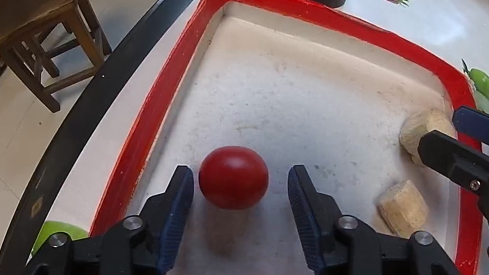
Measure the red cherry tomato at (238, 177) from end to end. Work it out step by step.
Actual span ≈ 3.0 cm
Opposite edges: (198, 177), (268, 177)
Apparent span = 268 - 198 = 70 px
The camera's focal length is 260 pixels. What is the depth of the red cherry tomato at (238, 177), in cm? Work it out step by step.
Depth = focal length · actual span / apparent span = 260 · 3.0 / 70 = 11.1 cm
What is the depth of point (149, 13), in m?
0.191
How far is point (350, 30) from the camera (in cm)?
16.2
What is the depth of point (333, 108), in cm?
15.6
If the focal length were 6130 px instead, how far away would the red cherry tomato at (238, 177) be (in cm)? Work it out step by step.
Depth = focal length · actual span / apparent span = 6130 · 3.0 / 70 = 262.7 cm
